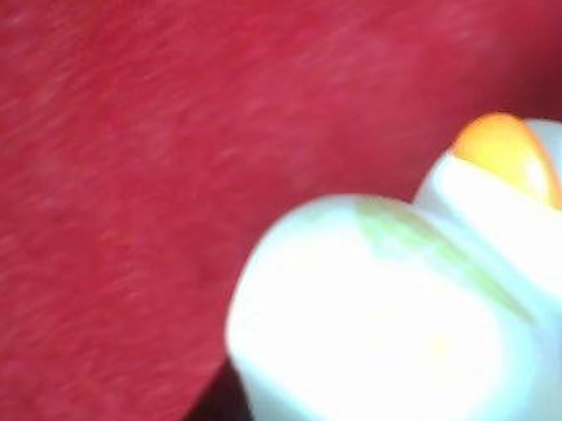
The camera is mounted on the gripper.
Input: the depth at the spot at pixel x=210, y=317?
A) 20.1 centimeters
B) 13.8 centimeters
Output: A
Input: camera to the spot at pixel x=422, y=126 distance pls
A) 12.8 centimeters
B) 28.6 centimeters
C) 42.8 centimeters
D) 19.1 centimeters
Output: D
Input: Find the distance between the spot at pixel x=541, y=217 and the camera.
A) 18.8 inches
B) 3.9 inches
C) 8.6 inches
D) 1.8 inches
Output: B
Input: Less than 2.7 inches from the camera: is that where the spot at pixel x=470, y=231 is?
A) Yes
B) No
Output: B
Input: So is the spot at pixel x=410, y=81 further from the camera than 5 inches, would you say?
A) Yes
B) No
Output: A
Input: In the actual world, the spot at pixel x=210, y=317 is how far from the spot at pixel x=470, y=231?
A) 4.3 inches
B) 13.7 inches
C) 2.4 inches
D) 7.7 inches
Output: A
